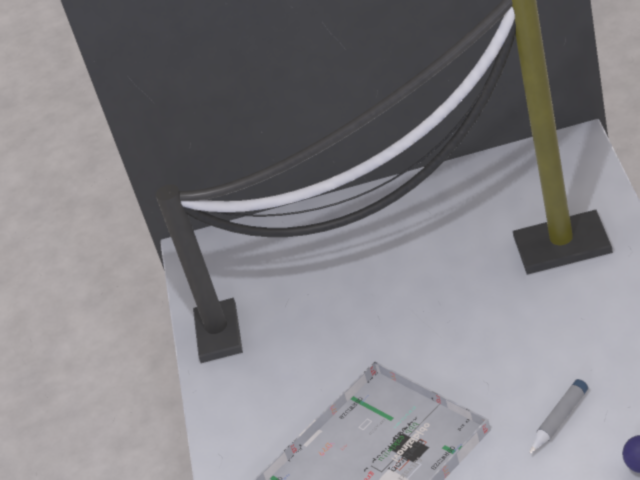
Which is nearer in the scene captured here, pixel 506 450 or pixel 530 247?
pixel 506 450

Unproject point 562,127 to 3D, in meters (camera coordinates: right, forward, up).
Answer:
(0.340, 2.315, 0.158)

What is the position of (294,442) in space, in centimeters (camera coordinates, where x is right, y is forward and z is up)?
(-3.0, 196.6, -24.1)

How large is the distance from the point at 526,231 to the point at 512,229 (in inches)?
1.35

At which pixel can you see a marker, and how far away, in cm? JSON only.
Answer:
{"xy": [559, 413], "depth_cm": 191.1}

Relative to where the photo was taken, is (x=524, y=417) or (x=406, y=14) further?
(x=406, y=14)

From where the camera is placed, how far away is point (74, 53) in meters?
4.36

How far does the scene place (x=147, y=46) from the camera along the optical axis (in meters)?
2.12

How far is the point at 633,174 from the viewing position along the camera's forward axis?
3536 mm

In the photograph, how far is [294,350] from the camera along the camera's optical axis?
210.7 cm

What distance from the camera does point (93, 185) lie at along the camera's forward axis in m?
3.92

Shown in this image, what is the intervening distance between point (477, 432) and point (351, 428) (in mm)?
159

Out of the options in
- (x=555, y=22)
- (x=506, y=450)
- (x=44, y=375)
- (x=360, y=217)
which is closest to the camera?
(x=506, y=450)

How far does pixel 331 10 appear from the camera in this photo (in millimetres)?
2131

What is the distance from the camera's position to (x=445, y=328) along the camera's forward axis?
6.816ft

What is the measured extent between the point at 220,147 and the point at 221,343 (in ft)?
0.93

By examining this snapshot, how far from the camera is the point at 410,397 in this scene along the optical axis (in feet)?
6.56

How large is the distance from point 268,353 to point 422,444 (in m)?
0.27
